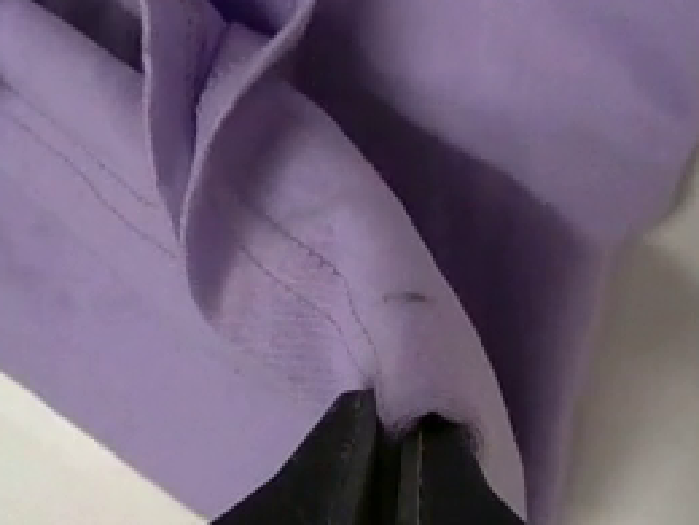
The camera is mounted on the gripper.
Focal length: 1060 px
In camera coordinates, point (x=598, y=224) has a depth of 200 millimeters.
The range from the camera to point (x=694, y=496) is 214 millimeters.
When point (x=533, y=76) and point (x=4, y=507) are compared by camera distance, the farther is point (x=4, y=507).
Along the camera's viewing axis, point (x=372, y=456) is 119 millimeters out.
From the viewpoint of this photo, point (x=176, y=109) is 200 millimeters away.
Point (x=332, y=211) sits 180 millimeters from the camera.
